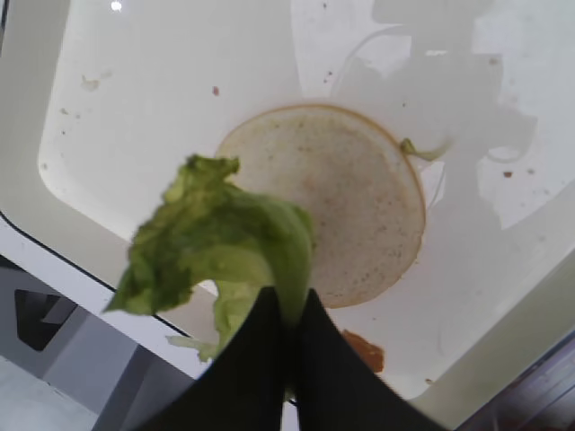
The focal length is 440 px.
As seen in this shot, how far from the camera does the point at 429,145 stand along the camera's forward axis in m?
0.174

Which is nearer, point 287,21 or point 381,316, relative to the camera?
point 287,21

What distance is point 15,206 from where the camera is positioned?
228 mm

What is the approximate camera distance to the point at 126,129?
0.212 metres

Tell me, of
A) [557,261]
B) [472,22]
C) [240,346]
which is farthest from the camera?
[557,261]

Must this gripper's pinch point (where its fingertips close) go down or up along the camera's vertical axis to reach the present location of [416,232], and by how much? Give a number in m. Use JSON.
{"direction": "up", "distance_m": 0.021}

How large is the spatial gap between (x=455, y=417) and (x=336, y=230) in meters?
0.100

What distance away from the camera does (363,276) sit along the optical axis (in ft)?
0.626

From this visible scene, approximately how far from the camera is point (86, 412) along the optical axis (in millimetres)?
423

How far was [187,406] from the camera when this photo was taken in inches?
2.64

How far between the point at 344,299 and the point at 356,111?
8.3 centimetres

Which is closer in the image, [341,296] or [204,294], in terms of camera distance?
[341,296]

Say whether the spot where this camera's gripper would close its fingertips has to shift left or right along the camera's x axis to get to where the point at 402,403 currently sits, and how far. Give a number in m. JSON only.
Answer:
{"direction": "right", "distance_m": 0.018}

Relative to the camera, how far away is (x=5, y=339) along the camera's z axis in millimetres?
422

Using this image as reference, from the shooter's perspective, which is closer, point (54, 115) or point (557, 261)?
point (557, 261)

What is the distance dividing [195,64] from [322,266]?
0.339ft

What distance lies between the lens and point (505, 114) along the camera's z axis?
0.530ft

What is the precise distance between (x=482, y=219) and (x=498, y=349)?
0.192 feet

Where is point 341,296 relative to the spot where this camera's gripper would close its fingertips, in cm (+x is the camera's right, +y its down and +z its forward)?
(2.4, 1.0, 7.8)

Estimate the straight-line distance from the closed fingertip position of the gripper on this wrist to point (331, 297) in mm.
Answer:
83

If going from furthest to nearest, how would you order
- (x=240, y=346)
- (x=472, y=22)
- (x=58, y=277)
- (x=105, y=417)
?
(x=105, y=417), (x=58, y=277), (x=472, y=22), (x=240, y=346)

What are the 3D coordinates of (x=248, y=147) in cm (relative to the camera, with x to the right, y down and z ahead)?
(-1.8, -2.3, 18.5)

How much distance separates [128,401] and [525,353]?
35.2 centimetres

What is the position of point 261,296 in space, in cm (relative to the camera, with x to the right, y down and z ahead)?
(-0.7, 2.4, 11.0)

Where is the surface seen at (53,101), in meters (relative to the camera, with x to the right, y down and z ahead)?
(-0.117, -0.050, 0.218)

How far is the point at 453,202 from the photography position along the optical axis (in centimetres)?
17.9

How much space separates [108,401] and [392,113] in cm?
38.1
